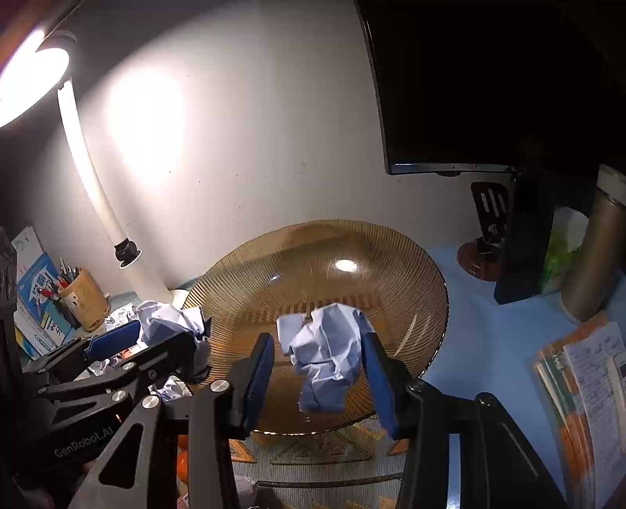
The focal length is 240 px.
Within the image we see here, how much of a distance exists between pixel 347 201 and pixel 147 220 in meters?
0.313

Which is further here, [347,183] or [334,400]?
[347,183]

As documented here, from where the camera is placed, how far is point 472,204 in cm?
29.9

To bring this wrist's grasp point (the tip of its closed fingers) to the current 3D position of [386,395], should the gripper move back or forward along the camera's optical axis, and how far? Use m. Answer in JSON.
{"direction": "back", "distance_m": 0.053}

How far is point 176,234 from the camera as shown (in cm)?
33.2

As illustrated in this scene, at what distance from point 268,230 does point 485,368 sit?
0.324m

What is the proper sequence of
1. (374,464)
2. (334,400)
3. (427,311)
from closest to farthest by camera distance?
(334,400) < (374,464) < (427,311)

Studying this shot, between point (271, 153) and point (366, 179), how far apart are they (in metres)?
0.126

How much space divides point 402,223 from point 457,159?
0.165 m

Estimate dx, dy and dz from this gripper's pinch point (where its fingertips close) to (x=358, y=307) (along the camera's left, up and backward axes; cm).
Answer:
(-5.0, 0.0, -15.7)

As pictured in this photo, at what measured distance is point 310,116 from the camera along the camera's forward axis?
240mm

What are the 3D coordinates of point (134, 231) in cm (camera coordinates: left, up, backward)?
(31.2, 7.8, -32.3)

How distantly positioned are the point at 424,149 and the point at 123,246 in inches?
15.12

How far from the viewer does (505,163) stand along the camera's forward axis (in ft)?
0.515

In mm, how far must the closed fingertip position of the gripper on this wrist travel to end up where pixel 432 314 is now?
116

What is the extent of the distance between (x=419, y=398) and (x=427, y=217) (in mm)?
312

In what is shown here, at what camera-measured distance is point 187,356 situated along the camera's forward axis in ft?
0.400

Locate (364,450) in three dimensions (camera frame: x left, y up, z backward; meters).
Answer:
(-0.040, -0.145, -0.162)

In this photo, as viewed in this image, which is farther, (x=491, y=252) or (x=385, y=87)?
(x=491, y=252)

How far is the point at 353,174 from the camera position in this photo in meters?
0.288

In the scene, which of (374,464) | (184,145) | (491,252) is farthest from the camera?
(491,252)

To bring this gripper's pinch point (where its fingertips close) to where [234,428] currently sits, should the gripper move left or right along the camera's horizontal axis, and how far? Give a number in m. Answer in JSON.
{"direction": "left", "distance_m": 0.027}

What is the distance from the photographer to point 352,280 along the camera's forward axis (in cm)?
31.1

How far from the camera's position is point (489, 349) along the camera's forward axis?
0.202 m

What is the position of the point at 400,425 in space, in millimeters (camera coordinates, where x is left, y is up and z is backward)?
(-27, -46, -62)

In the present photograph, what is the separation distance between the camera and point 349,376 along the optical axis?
0.358ft
